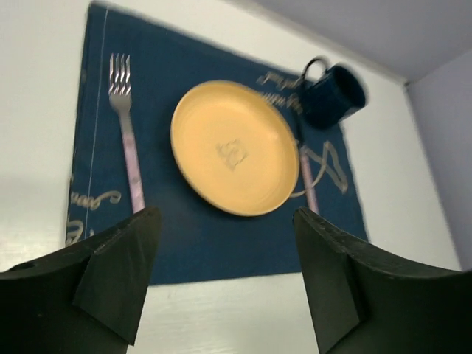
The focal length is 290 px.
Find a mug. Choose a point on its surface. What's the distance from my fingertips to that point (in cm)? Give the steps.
Where the fingertips would meet: at (226, 212), depth ≈ 14.9 cm
Mug: at (335, 97), depth ≈ 47.2 cm
Forward = object depth − fingertip depth = 47.2 − 14.9 = 32.3 cm
Right of the fingertips ≈ 16.5 cm
Down from the fingertips ≈ -15.3 cm
Total distance = √(forward² + right² + down²) = √(32.3² + 16.5² + (-15.3)²) = 39.4 cm
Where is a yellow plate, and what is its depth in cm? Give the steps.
Pixel: (234, 150)
Opposite edges: (183, 97), (285, 199)
Apparent span = √((285 − 183)² + (199 − 97)²) = 144 px
Physical span ≈ 19.4 cm
Distance from the camera = focal length × physical span / apparent span = 290 × 19.4 / 144 = 39.1 cm
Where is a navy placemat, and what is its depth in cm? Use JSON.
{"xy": [209, 243], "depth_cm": 35.2}
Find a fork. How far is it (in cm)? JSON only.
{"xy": [120, 74], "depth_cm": 36.5}
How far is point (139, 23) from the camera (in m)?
0.41
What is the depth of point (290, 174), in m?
0.43
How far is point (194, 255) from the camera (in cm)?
33.7
